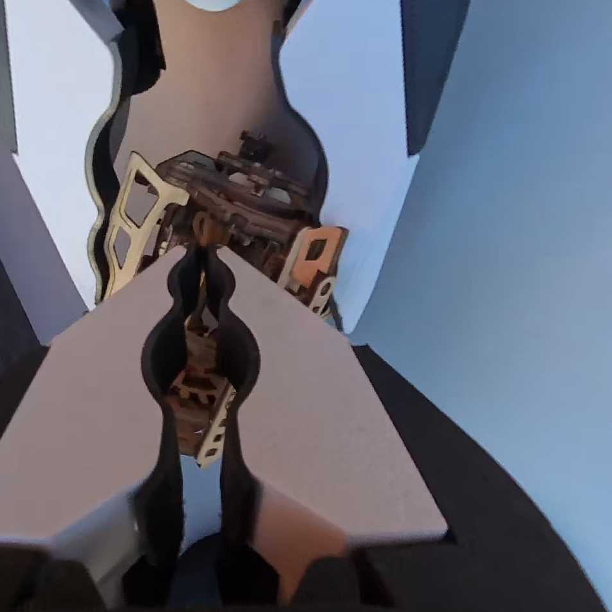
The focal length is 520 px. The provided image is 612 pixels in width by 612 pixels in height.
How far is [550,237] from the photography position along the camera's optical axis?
0.577ft

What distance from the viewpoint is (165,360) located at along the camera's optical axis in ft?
0.328

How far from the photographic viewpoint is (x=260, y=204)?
0.142m

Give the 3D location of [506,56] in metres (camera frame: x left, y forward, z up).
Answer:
(-0.056, 0.168, 0.075)

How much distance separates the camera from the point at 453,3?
0.105 metres

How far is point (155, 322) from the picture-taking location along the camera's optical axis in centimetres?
9.7

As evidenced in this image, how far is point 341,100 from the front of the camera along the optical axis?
0.115 meters

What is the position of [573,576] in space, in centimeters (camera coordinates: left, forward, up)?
(-2.9, 6.8, -3.1)

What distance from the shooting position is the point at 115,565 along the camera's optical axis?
70mm

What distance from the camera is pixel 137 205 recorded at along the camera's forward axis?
217 mm

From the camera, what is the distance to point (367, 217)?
0.134 m
